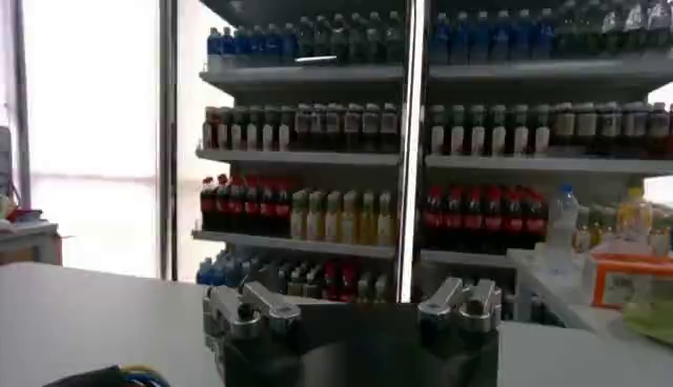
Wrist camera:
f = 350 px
1. Give the 3D distance separating point <96, 154> and point <131, 283>.
2.24 m
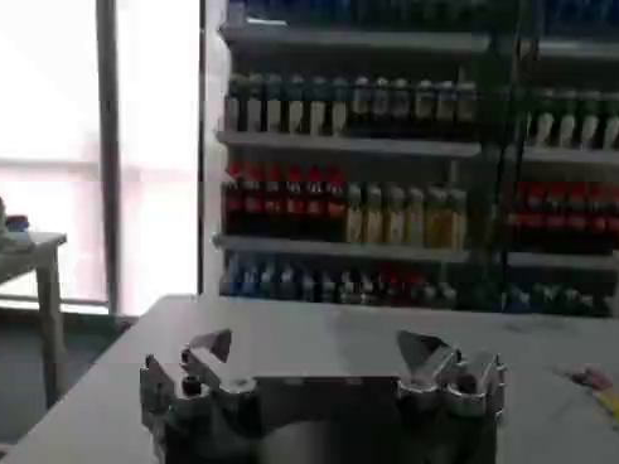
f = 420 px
2. Give the 3D distance separating point <170, 47> and point <514, 76>.
1.49 m
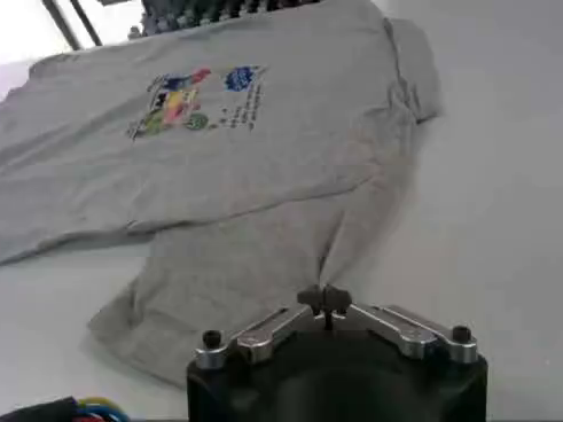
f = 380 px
3. Give the 3D distance separating point <499, 124> and point <114, 62>.
0.49 m
